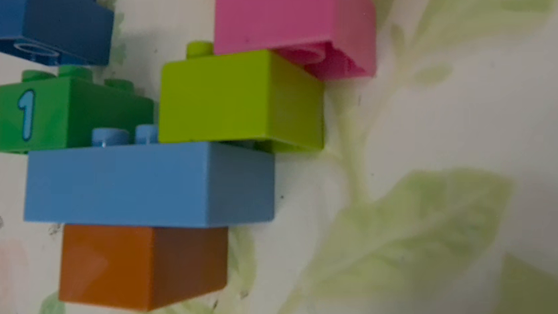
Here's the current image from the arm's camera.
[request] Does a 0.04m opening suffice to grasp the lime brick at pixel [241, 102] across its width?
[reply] Yep
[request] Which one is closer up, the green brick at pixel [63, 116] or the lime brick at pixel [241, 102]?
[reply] That would be the lime brick.
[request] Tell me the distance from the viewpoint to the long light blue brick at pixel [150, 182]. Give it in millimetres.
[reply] I'd estimate 111mm.
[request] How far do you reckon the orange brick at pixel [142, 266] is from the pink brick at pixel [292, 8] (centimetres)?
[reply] roughly 7.0cm
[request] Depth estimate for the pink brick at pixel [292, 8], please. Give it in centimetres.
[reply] It's 10.4cm away.
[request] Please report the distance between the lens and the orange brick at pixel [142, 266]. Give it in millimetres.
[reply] Somewhere near 112mm.
